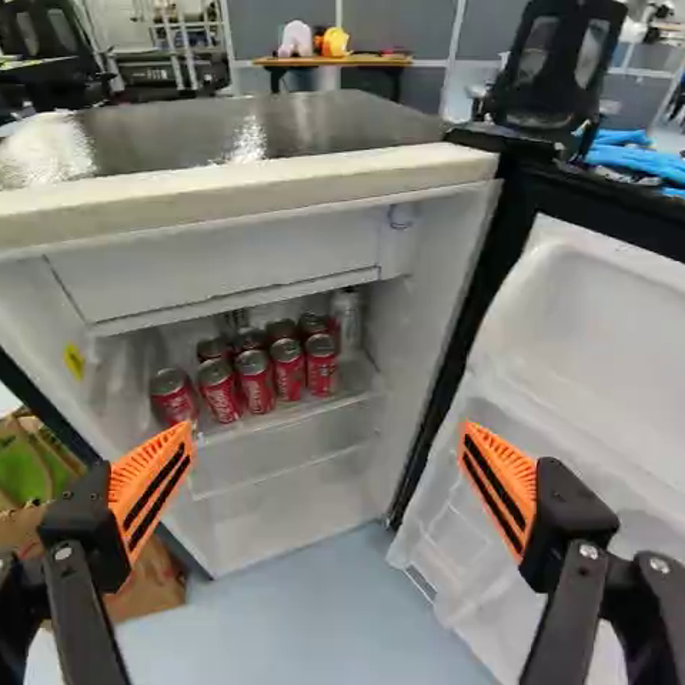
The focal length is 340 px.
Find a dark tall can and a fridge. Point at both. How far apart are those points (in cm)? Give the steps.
Dark tall can: at (287, 356), depth ≈ 53.9 cm
Fridge: at (570, 310), depth ≈ 28.0 cm
Gap across the image ≈ 26.2 cm
Depth gap = 53.9 − 28.0 = 25.9 cm
Distance = √(gap across the image² + depth gap²) = √(26.2² + 25.9²) = 36.8 cm
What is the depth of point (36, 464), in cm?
74.5
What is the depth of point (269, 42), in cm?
234.6
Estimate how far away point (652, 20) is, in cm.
160.6
